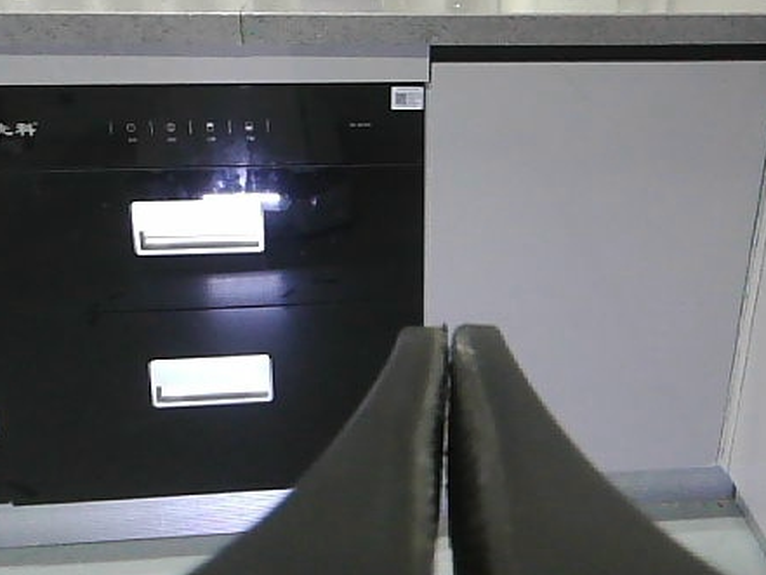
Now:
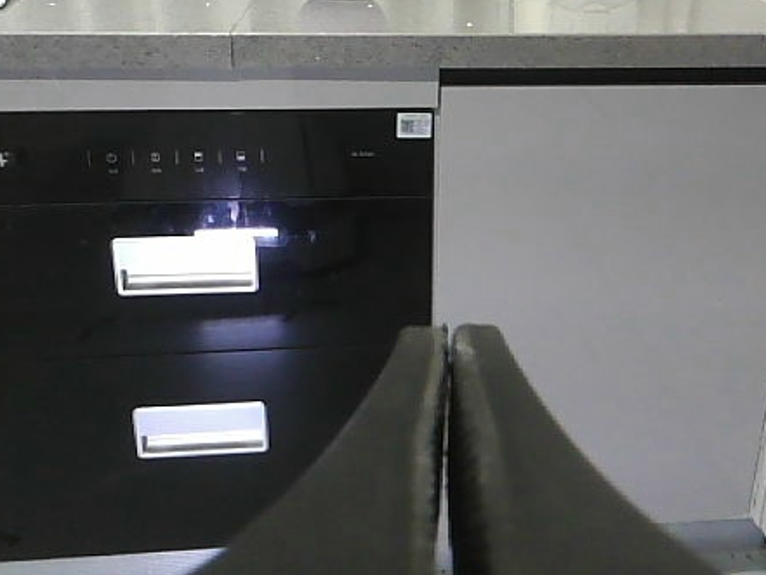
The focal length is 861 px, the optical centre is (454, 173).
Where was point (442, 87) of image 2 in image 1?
[432, 63]
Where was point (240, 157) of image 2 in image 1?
[248, 127]
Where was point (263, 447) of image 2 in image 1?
[268, 397]
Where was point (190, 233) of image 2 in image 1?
[202, 197]
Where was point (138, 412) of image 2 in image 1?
[153, 364]
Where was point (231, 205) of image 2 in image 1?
[240, 172]
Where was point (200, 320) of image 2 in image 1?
[211, 279]
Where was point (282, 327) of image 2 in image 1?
[286, 285]
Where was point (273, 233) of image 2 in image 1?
[278, 198]
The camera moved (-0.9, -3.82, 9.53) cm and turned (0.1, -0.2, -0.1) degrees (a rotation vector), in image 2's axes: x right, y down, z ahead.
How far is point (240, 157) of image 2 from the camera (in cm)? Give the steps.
Match in image 1: (248, 127)
Lens distortion: small
Without the rotation = (248, 127) rotated by (-0.1, 0.2, 0.1) degrees = (251, 128)
Disparity in y = 128 − 157 = -29 px
Pixels from centre = 128 − 173 = -45 px
Depth = (focal length × move down − pixels from centre × move ahead) / disparity = (861 × (-3.82) − (-45) × 9.53) / (-29) = (-3289.02 − (-428.85)) / (-29) = -2860.17 / (-29) = 98.6 cm
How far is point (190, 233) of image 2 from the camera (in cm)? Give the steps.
Match in image 1: (202, 197)
Lens distortion: small
Without the rotation = (202, 197) rotated by (-0.1, 0.2, 0.1) degrees = (205, 198)
Disparity in y = 198 − 233 = -35 px
Pixels from centre = 198 − 173 = 25 px
Depth = (focal length × move down − pixels from centre × move ahead) / disparity = (861 × (-3.82) − 25 × 9.53) / (-35) = (-3289.02 − 238.25) / (-35) = -3527.27 / (-35) = 100.8 cm
